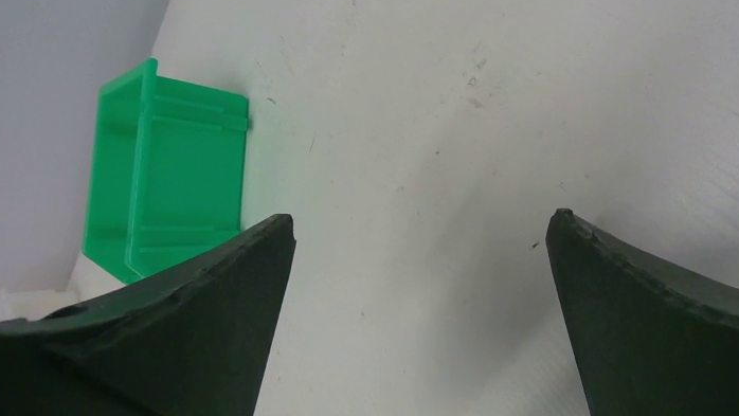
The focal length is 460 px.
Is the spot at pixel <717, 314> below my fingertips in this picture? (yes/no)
Yes.

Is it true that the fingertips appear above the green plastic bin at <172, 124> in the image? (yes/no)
No.

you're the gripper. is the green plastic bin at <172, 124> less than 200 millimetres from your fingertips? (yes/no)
No.

